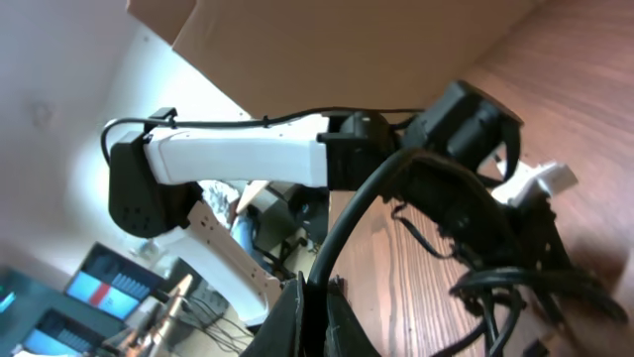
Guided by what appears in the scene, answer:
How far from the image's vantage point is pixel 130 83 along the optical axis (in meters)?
2.418

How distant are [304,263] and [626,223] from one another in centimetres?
235.0

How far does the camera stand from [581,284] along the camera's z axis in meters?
0.298

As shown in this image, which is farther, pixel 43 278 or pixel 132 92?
pixel 43 278

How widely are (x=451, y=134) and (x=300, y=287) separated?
24.5 cm

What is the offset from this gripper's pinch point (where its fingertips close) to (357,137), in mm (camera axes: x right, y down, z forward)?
(38, -70, 186)

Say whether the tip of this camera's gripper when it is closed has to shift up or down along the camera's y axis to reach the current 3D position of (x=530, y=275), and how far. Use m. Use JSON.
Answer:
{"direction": "down", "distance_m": 0.051}

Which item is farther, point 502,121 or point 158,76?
point 158,76

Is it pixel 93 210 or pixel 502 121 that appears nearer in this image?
pixel 502 121

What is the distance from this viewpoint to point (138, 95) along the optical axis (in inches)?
96.68

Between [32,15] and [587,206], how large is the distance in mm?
3146

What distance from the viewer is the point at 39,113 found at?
2499 millimetres

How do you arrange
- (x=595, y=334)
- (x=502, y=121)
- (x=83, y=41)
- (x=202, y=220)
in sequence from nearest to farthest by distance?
(x=502, y=121) → (x=595, y=334) → (x=202, y=220) → (x=83, y=41)

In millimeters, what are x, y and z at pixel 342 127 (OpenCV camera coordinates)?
(27, -48, 309)

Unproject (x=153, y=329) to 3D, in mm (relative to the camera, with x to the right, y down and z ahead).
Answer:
(-850, 802, 1683)

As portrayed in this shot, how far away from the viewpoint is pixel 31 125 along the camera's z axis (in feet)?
8.314

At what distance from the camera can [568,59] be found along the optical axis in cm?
52.8

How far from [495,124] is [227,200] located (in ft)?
8.162

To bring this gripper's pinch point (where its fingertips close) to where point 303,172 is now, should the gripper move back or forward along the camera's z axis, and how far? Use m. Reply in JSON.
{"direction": "forward", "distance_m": 0.208}

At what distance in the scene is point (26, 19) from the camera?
2.222 m

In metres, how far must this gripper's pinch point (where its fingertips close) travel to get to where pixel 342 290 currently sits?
0.562

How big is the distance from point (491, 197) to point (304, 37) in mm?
648

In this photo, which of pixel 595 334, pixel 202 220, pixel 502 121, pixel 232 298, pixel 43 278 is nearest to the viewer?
pixel 502 121

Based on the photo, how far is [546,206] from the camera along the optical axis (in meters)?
0.285

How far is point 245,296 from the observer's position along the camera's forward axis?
420mm

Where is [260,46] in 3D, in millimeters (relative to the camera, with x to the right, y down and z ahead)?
(-138, -337, 820)

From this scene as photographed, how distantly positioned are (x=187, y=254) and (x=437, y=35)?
713 millimetres
